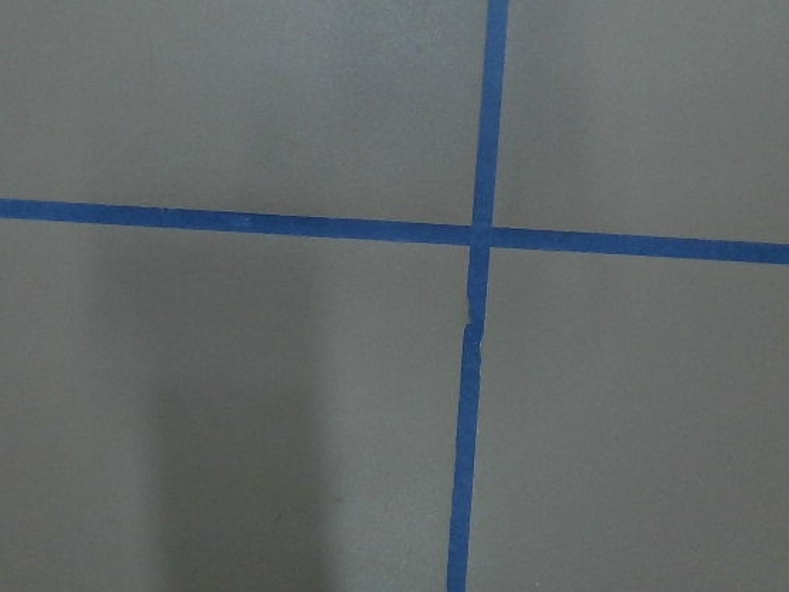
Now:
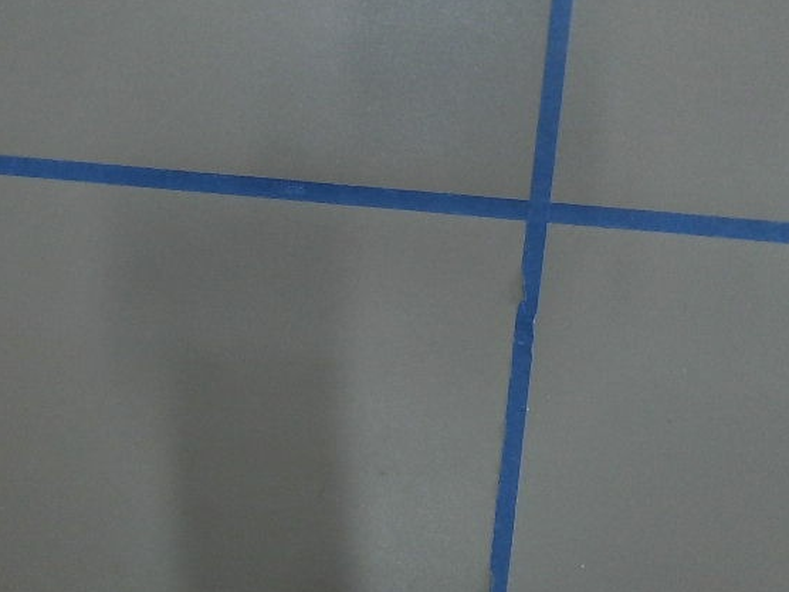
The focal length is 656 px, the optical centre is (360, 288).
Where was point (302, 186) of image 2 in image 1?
[250, 218]
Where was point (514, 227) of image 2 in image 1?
[458, 252]
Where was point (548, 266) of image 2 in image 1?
[492, 289]
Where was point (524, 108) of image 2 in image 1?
[463, 136]
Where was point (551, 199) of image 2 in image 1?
[492, 224]
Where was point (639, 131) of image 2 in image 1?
[576, 155]
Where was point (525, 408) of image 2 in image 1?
[475, 429]
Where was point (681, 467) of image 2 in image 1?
[631, 483]
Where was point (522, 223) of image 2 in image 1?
[466, 248]
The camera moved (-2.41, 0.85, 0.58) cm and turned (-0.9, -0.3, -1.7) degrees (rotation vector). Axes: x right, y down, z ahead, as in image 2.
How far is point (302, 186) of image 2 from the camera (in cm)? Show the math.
Same point in image 1: (250, 218)
Lens distortion: small
Corrected for the turn = (250, 218) rotated by (0.9, 0.3, 1.7) degrees = (256, 204)
Parallax in x = 256 - 302 = -46 px
Pixels from centre = 256 - 360 = -104 px
Depth = (focal length * move right - pixels from centre * move ahead) / parallax = (656 * (-2.41) - (-104) * 0.58) / (-46) = (-1580.96 - (-60.32)) / (-46) = -1520.64 / (-46) = 33.1 cm
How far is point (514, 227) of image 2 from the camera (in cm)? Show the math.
Same point in image 1: (458, 252)
Lens distortion: small
Corrected for the turn = (458, 252) rotated by (0.9, 0.3, 1.7) degrees = (463, 245)
Parallax in x = 463 - 514 = -51 px
Pixels from centre = 463 - 360 = 103 px
Depth = (focal length * move right - pixels from centre * move ahead) / parallax = (656 * (-2.41) - 103 * 0.58) / (-51) = (-1580.96 - 59.74) / (-51) = -1640.7 / (-51) = 32.2 cm
